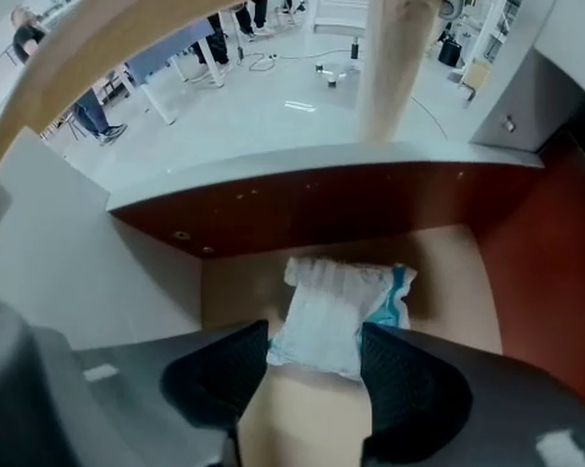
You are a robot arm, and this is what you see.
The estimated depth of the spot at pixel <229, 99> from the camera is 102 centimetres.
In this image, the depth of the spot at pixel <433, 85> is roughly 91 centimetres.
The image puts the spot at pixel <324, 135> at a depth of 79 centimetres.
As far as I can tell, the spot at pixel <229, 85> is 111 centimetres from the camera.
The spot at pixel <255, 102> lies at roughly 96 centimetres from the camera.
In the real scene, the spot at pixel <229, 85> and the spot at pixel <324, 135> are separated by 92 centimetres, point to point.
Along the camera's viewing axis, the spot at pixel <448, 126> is 75 centimetres out.
